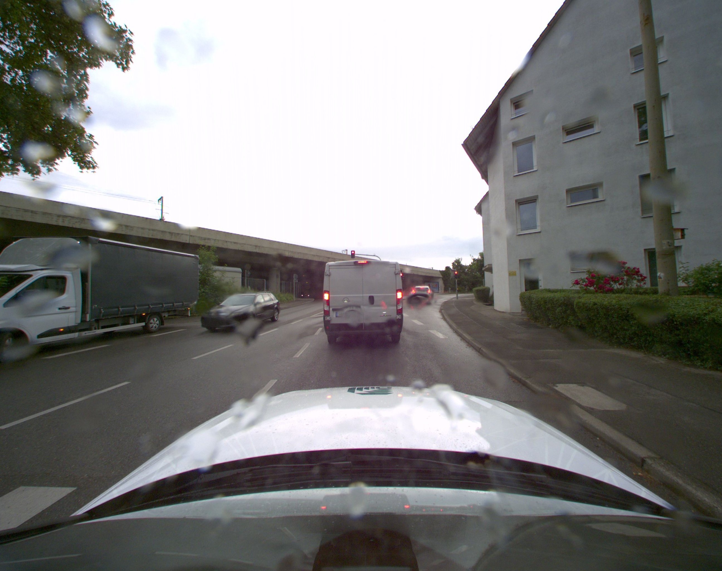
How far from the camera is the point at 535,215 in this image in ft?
40.2

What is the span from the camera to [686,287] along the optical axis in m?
5.53

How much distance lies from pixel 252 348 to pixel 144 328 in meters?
6.08

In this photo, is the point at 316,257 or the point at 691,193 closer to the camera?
the point at 691,193

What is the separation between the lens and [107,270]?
8588 mm

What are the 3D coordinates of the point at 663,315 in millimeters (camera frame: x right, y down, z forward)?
(5095, 539, 4630)

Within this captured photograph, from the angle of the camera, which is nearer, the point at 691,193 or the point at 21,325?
the point at 21,325

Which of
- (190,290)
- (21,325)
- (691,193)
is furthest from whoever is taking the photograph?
(190,290)

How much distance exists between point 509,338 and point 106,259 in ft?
39.9

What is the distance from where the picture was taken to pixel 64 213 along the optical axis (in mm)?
20194

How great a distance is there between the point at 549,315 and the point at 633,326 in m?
3.13

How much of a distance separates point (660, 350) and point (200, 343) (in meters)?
10.7

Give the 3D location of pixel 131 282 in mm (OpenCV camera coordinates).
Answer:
(-8170, -67, 9398)

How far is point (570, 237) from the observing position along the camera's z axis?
1111 centimetres

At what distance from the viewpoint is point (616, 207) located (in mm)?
10327

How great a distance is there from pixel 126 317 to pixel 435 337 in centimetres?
1088

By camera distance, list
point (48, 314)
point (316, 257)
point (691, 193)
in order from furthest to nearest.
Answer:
point (316, 257), point (691, 193), point (48, 314)

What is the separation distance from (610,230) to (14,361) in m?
18.7

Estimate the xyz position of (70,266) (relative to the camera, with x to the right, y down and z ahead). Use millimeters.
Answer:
(-8446, -482, 7727)

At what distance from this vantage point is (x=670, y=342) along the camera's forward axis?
183 inches

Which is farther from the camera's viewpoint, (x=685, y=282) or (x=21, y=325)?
(x=21, y=325)

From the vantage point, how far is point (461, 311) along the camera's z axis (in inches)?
576

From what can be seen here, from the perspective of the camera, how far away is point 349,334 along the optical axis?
293 inches
